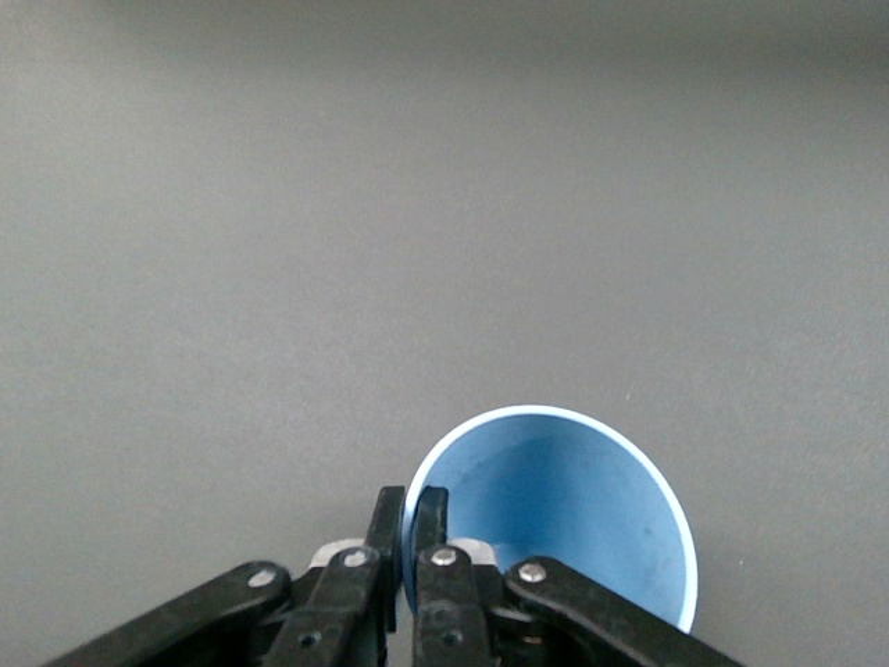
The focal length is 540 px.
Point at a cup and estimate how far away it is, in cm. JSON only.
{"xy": [542, 480], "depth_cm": 19.1}
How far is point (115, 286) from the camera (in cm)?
31.8
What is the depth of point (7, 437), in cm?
29.3
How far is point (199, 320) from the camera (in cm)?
30.4
